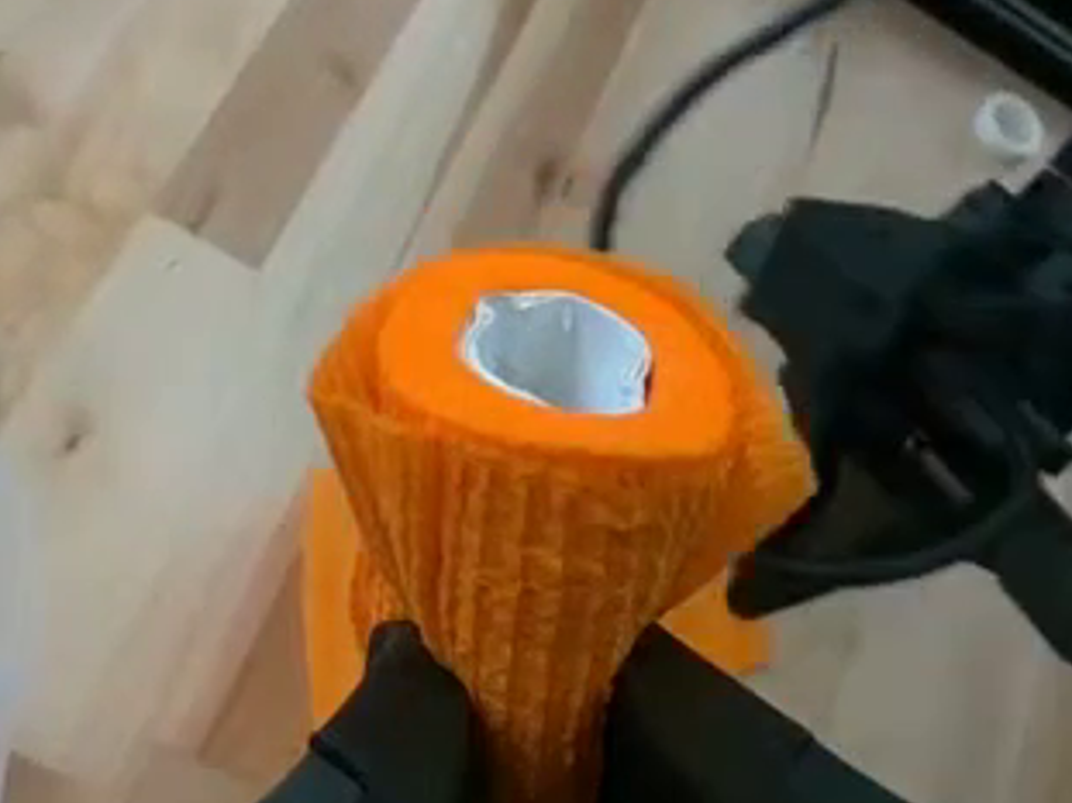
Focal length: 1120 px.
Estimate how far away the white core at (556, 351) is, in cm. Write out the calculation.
Actual span: about 1.7 cm
Edges: (465, 343), (651, 360)
Apparent span = sqrt((651 - 465)^2 + (360 - 343)^2) = 187 px
Distance from the camera = focal length * actual span / apparent span = 1120 * 1.7 / 187 = 10.2 cm
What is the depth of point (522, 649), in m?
0.089
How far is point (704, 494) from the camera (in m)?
0.089
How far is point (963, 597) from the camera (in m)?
0.451
